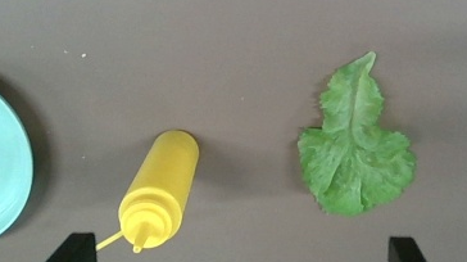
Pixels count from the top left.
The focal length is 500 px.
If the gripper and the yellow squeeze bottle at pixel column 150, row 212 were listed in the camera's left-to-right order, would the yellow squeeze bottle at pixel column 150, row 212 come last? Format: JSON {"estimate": "no"}
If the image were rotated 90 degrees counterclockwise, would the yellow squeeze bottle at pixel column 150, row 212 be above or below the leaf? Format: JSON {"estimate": "below"}
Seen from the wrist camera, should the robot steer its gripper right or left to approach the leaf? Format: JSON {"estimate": "right"}
